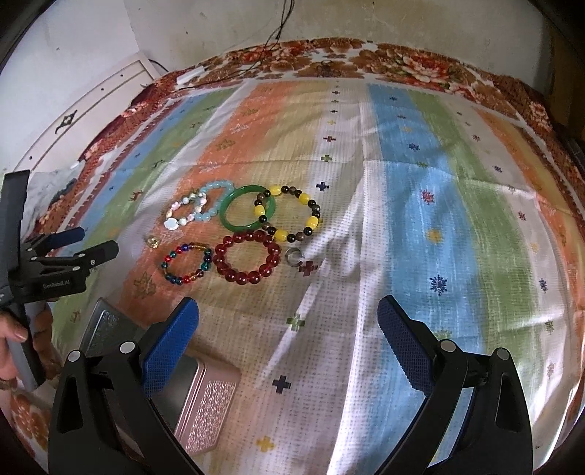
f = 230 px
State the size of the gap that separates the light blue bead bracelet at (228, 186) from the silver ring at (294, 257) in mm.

113

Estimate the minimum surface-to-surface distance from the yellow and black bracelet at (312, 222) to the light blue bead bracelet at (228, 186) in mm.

53

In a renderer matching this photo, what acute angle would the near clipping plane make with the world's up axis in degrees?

56

